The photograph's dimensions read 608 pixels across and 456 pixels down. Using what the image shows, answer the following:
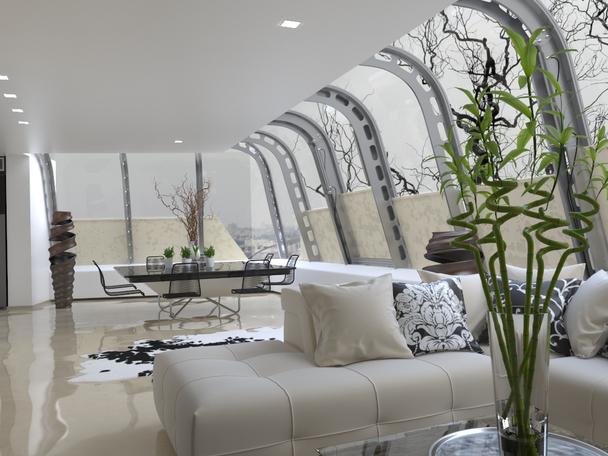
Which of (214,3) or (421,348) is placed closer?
(421,348)

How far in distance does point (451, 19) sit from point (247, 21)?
2044mm

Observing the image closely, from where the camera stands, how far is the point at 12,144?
349 inches

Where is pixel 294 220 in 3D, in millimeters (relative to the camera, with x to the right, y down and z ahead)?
(-209, -159, 11247)

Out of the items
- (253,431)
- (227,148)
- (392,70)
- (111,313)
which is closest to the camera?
(253,431)

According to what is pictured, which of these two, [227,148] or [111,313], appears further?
[227,148]

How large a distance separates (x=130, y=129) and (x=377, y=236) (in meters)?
4.09

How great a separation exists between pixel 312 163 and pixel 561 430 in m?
7.85

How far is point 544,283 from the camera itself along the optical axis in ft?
11.1

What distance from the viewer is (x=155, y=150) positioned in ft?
32.2

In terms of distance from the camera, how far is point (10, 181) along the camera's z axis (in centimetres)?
1000

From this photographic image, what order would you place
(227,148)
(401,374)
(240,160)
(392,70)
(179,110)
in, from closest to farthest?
(401,374) → (392,70) → (179,110) → (227,148) → (240,160)

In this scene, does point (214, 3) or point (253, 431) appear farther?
point (214, 3)

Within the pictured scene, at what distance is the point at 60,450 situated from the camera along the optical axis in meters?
3.08

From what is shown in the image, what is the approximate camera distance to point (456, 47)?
534 centimetres

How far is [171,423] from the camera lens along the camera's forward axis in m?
2.78

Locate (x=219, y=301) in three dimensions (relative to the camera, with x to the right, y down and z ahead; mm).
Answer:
(-1563, 1375, 9797)

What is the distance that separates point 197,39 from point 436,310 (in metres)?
2.97

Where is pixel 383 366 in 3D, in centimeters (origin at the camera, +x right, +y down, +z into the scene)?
(43, 76, 289)

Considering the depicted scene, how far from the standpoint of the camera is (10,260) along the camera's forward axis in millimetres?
9966

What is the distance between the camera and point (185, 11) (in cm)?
390

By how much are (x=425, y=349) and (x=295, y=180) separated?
7.59 m

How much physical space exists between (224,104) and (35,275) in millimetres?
6095
